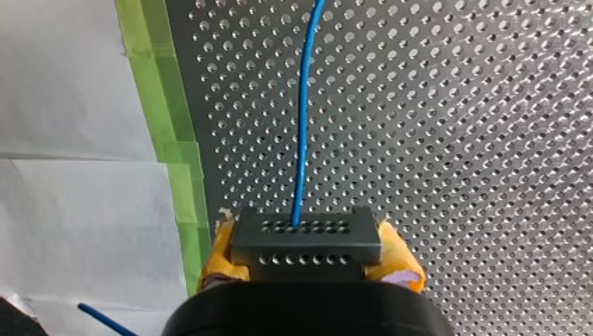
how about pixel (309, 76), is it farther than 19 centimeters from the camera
Yes.
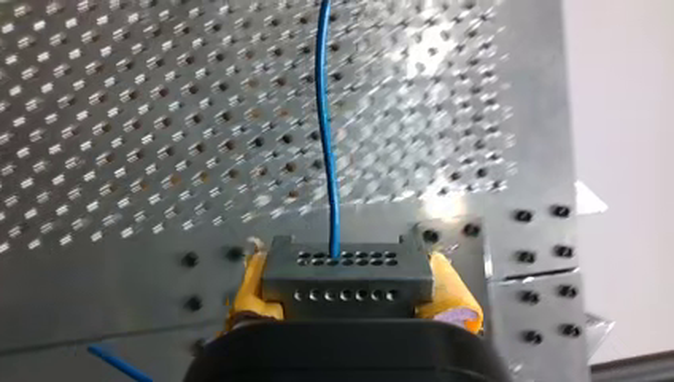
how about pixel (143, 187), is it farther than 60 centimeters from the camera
No.
